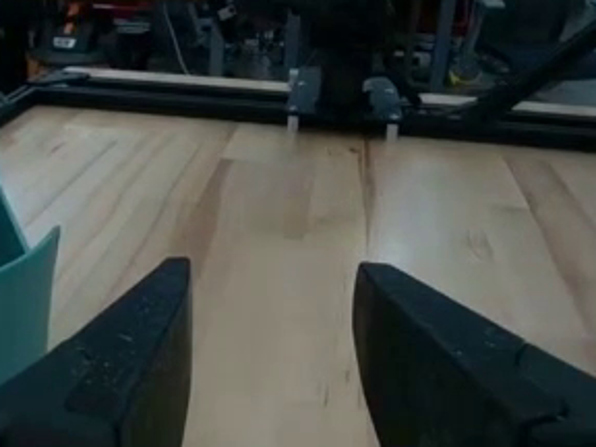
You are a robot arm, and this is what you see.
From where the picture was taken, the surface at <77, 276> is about forty-four centimetres away.
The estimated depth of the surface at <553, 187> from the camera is sixty-five centimetres.
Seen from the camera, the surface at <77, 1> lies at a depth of two hundred seventy-nine centimetres.
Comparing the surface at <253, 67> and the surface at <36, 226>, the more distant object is the surface at <253, 67>.
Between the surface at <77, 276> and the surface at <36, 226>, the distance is eight centimetres.
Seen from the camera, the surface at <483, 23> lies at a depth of two hundred eighty-nine centimetres.
